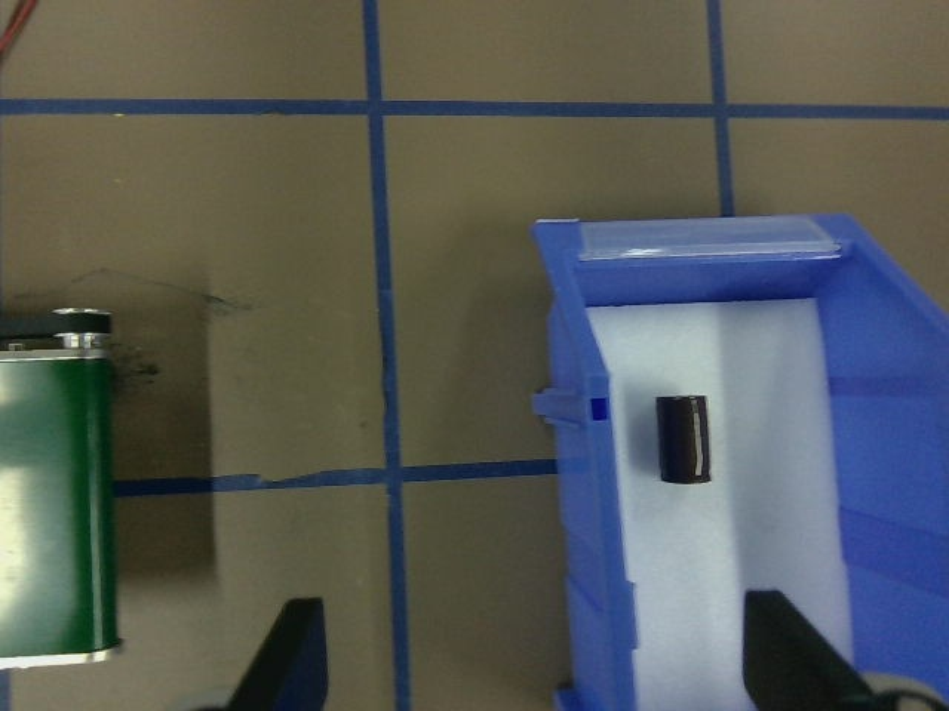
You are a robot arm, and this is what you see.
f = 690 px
jaw tips to the blue bin seen at (884, 332) forward along the approach axis: 10.0in
lateral gap from the fingertips to the blue bin seen at (884, 332): right by 9.1in
the blue bin seen at (884, 332) vert. offset from the tool axis, wrist cam: up by 1.9in
